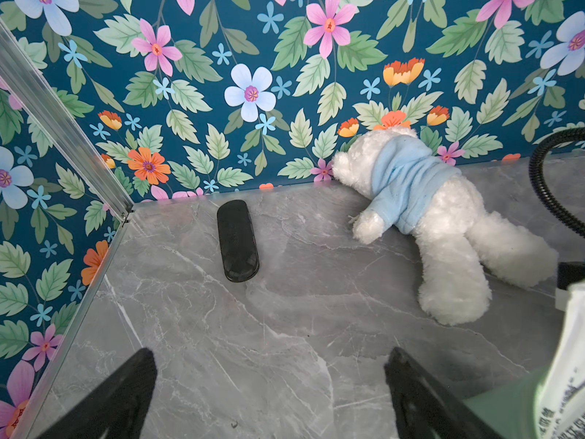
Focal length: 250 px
Sideways, where's the light-blue sweater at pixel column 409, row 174 compared to the fingertips? For the light-blue sweater: 19.3 cm right.
Sideways, where's the plush bear compared to the fingertips? For the plush bear: 20.0 cm right.
How far to go forward till I'm level with the light-blue sweater? About 27.7 cm, forward only.
Measured only along the gripper's pointing direction, how far away from the fingertips is the plush bear? It's 24.9 cm.
